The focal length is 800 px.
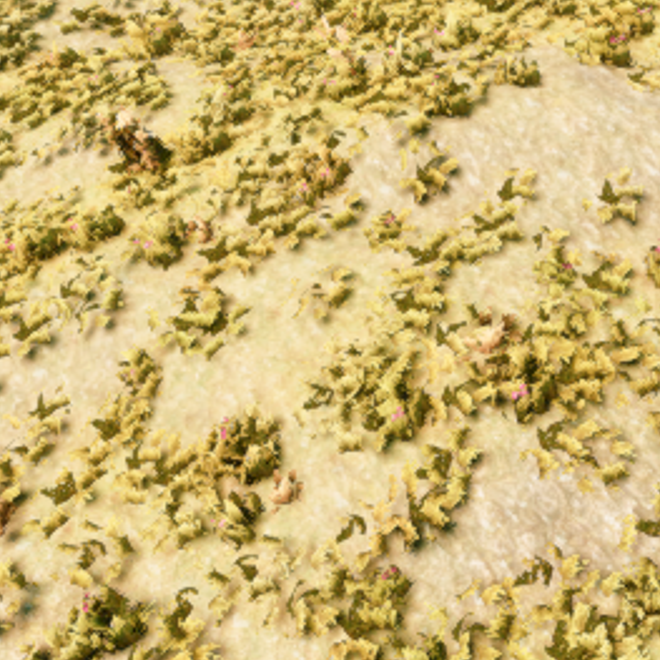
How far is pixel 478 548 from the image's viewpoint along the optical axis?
21.6 feet

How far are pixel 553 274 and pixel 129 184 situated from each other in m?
5.36

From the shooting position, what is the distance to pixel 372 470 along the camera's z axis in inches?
280

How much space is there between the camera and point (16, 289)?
9223mm

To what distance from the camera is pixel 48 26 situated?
13.9 m

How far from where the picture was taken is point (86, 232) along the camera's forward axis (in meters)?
9.52

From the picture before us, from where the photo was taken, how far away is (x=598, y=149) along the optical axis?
355 inches

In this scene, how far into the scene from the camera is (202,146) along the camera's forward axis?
10.5 m

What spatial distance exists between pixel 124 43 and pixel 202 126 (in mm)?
3710

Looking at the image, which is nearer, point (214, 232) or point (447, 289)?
point (447, 289)

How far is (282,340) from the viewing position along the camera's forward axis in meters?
8.21

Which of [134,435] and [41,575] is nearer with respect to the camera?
[41,575]

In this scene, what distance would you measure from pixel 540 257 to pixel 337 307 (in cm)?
222

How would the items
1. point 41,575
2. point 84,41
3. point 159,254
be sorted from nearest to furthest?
1. point 41,575
2. point 159,254
3. point 84,41

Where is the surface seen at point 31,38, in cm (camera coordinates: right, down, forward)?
(-452, -448, 1344)

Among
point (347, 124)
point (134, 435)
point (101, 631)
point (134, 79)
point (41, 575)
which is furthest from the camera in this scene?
point (134, 79)

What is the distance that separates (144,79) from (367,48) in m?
3.25

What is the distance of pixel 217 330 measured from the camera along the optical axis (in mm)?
8396

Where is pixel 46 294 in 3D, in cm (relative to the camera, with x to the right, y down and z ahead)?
(-299, -35, 919)

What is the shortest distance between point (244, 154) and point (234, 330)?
8.98ft

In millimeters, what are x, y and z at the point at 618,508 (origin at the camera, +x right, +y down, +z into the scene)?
(2499, 1542, 6578)

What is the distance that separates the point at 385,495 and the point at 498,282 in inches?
103

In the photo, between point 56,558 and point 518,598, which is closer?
point 518,598
